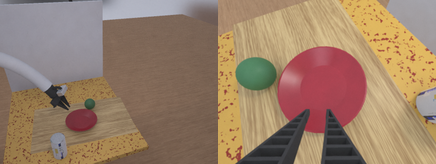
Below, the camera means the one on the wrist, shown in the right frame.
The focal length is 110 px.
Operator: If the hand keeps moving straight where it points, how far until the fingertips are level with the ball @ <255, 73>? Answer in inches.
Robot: 3.4 inches.
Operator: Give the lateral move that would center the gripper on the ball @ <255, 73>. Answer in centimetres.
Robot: 12.4 centimetres to the left.
